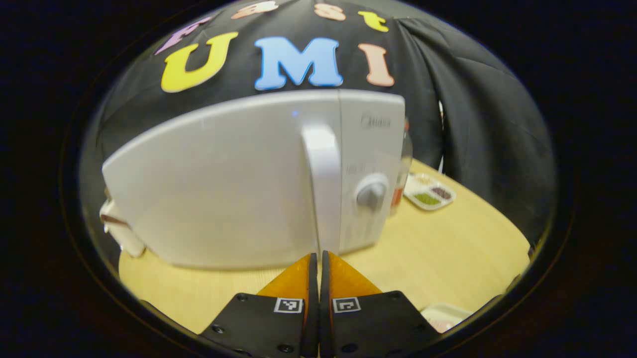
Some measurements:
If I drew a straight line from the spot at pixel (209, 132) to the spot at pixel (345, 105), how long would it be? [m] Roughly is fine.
0.11 metres.
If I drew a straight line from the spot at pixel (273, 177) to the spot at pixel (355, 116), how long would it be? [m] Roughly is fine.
0.09 metres.
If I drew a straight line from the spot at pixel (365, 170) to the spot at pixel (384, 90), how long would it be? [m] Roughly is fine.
0.75 metres.
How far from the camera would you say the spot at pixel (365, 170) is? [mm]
160 millimetres.
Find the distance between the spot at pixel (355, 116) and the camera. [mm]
128 millimetres.
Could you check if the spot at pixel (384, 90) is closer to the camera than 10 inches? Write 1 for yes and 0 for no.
0
